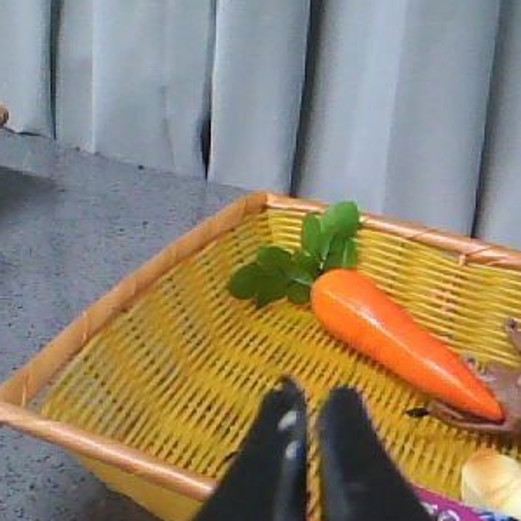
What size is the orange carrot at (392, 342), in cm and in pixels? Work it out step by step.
Real size: about 13.2 cm
Edge pixels: (318, 279), (480, 417)
Size in pixels = sqrt((480 - 318)^2 + (417 - 279)^2) = 213 px
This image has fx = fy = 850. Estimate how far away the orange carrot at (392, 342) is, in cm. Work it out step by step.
Distance from the camera = focal length * real size / size in pixels = 850 * 13.2 / 213 = 52.7 cm
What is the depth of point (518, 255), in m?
0.545
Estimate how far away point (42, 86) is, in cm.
79.8
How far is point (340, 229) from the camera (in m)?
0.571
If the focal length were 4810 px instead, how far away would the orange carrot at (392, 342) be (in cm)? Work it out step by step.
Distance from the camera = focal length * real size / size in pixels = 4810 * 13.2 / 213 = 298.1 cm
